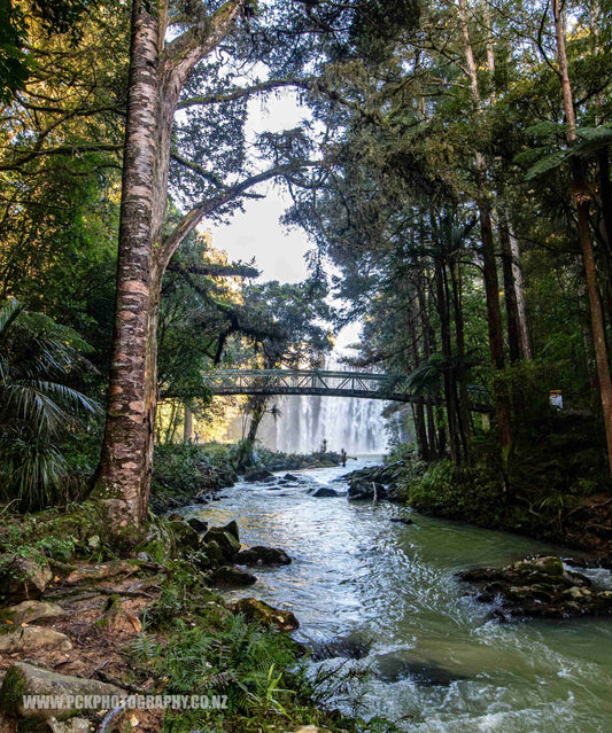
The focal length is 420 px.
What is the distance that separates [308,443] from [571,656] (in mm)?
43693

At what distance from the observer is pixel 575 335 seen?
10.9 metres

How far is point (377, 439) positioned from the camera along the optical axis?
142 ft

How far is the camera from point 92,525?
3.77 meters

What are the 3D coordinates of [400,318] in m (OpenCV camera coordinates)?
(4.04, -2.07, 18.20)

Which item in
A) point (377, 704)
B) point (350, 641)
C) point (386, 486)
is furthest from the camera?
point (386, 486)

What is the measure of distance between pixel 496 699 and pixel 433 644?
943mm

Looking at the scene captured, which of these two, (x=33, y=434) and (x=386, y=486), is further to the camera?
(x=386, y=486)

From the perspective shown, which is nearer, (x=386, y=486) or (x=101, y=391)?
(x=101, y=391)

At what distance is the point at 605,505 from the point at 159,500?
31.3ft

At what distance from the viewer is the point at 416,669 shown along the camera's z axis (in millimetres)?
3525

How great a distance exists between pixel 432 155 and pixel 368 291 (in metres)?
9.93

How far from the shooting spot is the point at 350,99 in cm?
793

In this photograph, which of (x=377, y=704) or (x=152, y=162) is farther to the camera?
(x=152, y=162)

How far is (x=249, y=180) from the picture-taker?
311 inches

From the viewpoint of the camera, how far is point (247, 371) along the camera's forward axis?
2408 centimetres

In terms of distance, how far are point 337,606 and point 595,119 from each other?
8.82 m

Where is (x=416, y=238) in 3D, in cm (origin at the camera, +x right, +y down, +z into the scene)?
(277, -323, 1067)

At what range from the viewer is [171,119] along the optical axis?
18.7 feet

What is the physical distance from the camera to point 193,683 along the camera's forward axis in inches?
77.9

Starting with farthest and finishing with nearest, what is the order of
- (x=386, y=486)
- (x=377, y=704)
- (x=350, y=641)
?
1. (x=386, y=486)
2. (x=350, y=641)
3. (x=377, y=704)

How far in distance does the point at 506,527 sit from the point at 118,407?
790cm

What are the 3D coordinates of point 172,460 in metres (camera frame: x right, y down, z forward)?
(-4.63, 3.28, 14.76)
